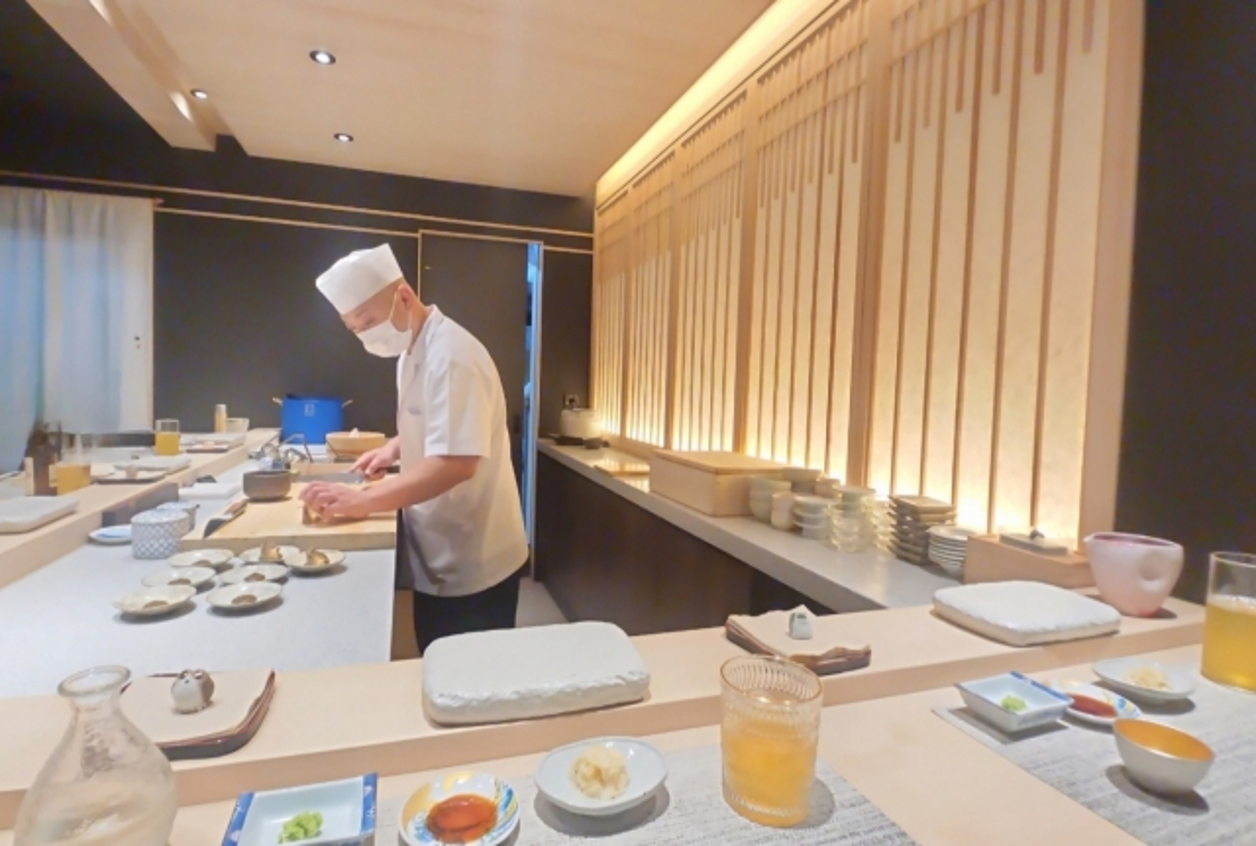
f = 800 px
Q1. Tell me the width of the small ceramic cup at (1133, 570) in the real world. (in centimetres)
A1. 10.4

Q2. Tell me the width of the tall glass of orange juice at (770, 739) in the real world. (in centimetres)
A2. 6.7

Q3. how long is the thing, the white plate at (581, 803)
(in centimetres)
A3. 9.0

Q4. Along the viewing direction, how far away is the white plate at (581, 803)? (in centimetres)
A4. 52.5

